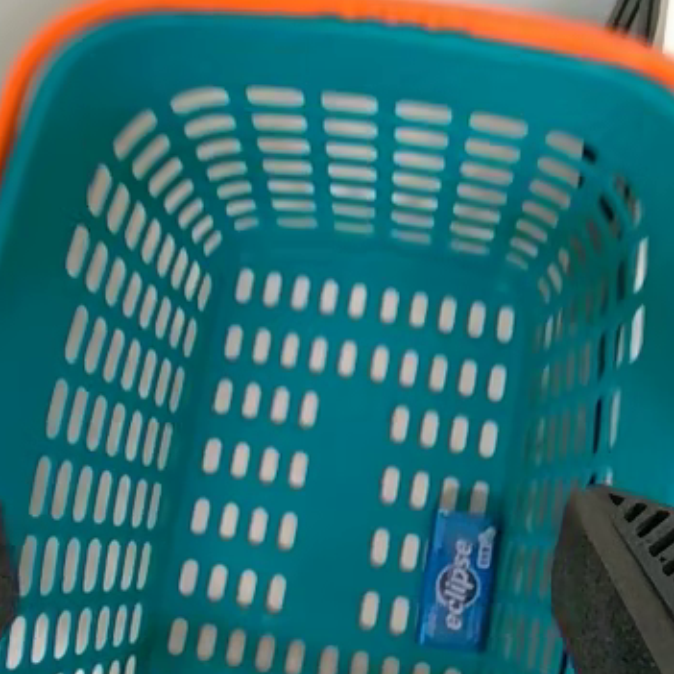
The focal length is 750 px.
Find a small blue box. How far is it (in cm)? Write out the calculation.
Location: (457, 578)
Edges: (449, 648), (467, 513)
Apparent size = sqrt((467 - 449)^2 + (648 - 513)^2) = 136 px
True size ≈ 7.5 cm
Depth = focal length * true size / apparent size = 750 * 7.5 / 136 = 41.4 cm
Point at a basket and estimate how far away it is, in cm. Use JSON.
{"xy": [342, 265], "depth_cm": 46.0}
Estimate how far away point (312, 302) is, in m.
0.460
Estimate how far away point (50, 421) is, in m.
0.309
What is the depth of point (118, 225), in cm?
33.8
